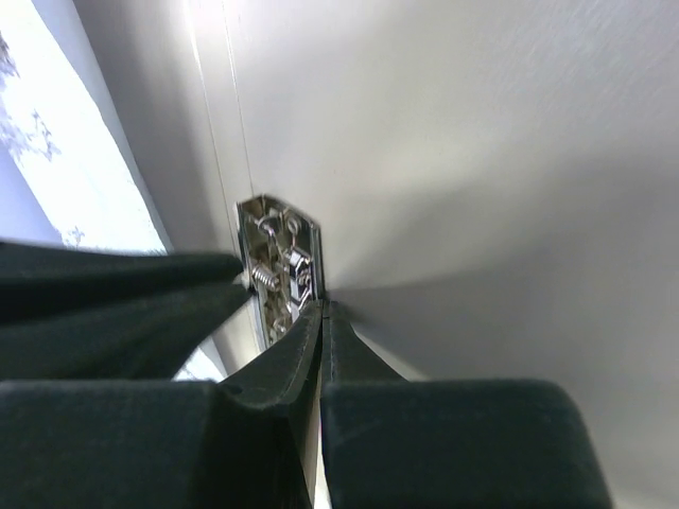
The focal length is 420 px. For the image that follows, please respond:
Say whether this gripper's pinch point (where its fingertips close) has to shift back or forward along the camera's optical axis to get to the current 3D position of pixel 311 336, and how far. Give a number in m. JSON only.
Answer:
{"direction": "back", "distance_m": 0.040}

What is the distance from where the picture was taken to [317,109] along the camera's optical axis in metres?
0.11

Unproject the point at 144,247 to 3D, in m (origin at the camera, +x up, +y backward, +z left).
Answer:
(0.006, -0.284, 0.135)

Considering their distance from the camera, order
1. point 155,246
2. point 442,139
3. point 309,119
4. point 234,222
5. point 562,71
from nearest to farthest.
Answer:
1. point 562,71
2. point 442,139
3. point 309,119
4. point 234,222
5. point 155,246

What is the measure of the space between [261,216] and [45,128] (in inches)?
11.57

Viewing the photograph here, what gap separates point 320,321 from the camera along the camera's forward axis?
0.409ft

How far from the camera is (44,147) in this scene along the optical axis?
0.37 meters

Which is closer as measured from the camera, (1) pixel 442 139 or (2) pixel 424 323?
(1) pixel 442 139

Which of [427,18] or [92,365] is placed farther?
[92,365]

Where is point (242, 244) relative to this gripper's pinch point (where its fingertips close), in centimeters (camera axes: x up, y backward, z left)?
(2.4, -1.5, 3.3)

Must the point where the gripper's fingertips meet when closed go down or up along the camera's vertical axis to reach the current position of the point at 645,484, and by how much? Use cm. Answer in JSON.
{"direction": "down", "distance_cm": 3.1}

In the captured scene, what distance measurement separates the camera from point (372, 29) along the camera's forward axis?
0.286 ft

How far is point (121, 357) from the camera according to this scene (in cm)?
12.8

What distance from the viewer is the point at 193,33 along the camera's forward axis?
0.434ft

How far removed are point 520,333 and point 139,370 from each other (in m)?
0.12

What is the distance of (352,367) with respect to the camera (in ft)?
0.29

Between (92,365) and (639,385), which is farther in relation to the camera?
(92,365)

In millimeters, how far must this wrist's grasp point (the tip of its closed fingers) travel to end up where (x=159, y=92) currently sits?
111

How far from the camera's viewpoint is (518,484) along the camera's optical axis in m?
0.03

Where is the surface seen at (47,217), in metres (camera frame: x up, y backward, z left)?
(0.054, -0.570, 0.409)

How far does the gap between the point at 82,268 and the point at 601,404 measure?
14.6 centimetres

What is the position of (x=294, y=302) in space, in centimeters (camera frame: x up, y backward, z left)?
(-1.7, -15.7, 1.8)

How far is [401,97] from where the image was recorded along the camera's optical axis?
0.294 feet

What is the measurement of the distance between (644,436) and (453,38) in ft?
0.29

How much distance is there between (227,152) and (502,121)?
104mm

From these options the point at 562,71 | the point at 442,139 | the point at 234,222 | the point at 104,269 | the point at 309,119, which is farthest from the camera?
the point at 234,222

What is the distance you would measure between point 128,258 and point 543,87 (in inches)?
5.23
